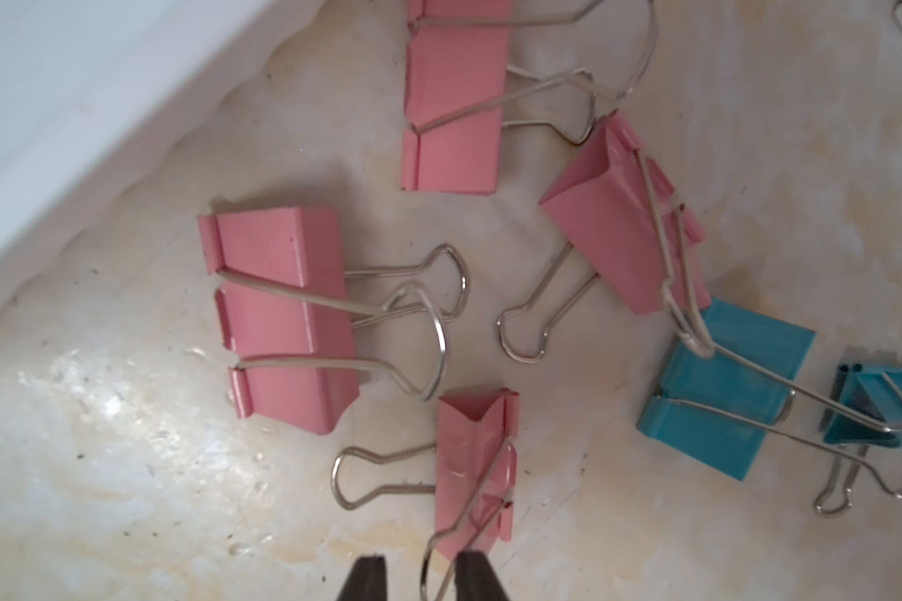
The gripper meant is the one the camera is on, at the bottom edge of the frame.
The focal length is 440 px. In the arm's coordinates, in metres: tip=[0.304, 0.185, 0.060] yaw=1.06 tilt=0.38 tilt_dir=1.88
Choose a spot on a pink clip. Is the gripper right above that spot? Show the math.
Pink clip: at (472, 469)
Going straight down, the gripper lands at: (378, 477)
Offset right in the image ~ 0.025 m
Offset up in the image ~ 0.009 m
Image right, in the arm's axes = (cos(yaw), sin(yaw)) = (cos(1.06), sin(1.06)) = (0.489, 0.872)
Image up, in the arm's axes = (-sin(yaw), cos(yaw)) = (-0.872, 0.489)
Move = offset right * image right + offset up * image up = 0.025 * (0.489, 0.872) + 0.009 * (-0.872, 0.489) = (0.004, 0.026) m
Goal = tip + move = (0.304, 0.185) + (0.004, 0.026) = (0.308, 0.211) m
Distance to move = sqrt(0.004**2 + 0.026**2) = 0.026 m
Lined up (within 0.02 m)? 0.026 >= 0.02, so no
